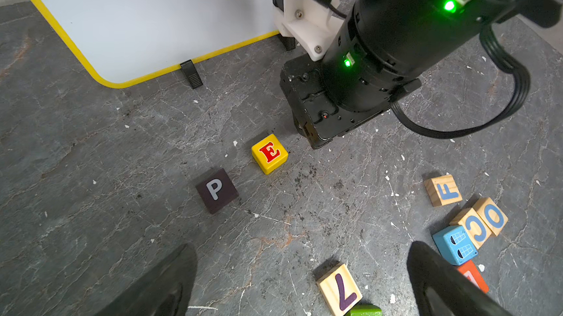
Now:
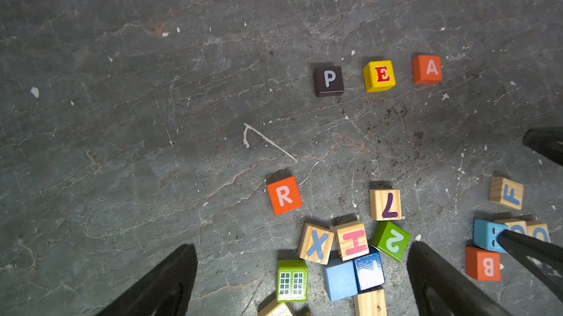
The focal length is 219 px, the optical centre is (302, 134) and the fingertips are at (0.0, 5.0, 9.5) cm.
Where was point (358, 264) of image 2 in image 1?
out of view
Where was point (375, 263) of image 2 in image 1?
out of view
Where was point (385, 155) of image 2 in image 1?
[315, 229]
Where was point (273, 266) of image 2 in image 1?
out of view
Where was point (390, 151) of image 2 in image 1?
[318, 222]
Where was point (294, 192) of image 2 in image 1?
out of view
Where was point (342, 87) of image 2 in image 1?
[233, 190]
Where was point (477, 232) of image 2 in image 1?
[442, 249]
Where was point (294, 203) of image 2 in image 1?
out of view
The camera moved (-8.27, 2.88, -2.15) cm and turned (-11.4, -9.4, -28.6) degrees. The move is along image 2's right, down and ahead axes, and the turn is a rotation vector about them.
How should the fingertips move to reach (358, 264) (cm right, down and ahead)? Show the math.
Same point in image 1: out of view, so can't triangulate
Depth by eye ≈ 22.2 cm
Right of the camera ≈ 5.7 cm
Down from the camera ≈ 12.4 cm
Offset = (right, down, depth) - fingertips = (5.7, 12.4, 22.2) - (0.0, 5.0, 9.5) = (5.7, 7.4, 12.7) cm
Between the fingers? no
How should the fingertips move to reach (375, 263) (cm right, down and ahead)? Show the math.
Same point in image 1: out of view, so can't triangulate
Depth by eye ≈ 22.5 cm
Right of the camera ≈ 7.5 cm
Down from the camera ≈ 12.5 cm
Offset = (right, down, depth) - fingertips = (7.5, 12.5, 22.5) - (0.0, 5.0, 9.5) = (7.5, 7.5, 13.0) cm
Between the fingers? no
